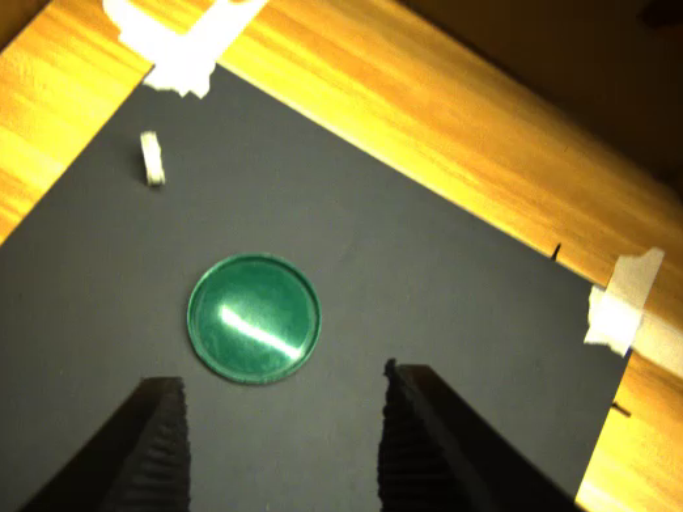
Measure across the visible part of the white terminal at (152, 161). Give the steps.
Physical size ≈ 2.6 cm
Edges: (147, 131), (157, 185)
Apparent size = √((157 - 147)² + (185 - 131)²) = 55 px
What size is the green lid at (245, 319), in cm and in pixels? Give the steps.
Physical size ≈ 6.7 cm
Edges: (186, 319), (321, 319)
Apparent size = 321 - 186 = 135 px
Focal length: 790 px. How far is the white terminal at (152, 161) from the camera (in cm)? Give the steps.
Distance = focal length × physical size / apparent size = 790 × 2.6 / 55 = 37.3 cm
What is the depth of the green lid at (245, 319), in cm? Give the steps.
Distance = focal length × physical size / apparent size = 790 × 6.7 / 135 = 39.2 cm
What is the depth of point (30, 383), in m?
0.38
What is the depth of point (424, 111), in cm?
44.5
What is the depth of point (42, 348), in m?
0.38
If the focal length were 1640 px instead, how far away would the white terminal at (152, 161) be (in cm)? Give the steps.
Distance = focal length × physical size / apparent size = 1640 × 2.6 / 55 = 77.5 cm
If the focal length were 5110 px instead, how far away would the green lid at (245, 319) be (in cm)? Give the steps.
Distance = focal length × physical size / apparent size = 5110 × 6.7 / 135 = 253.6 cm
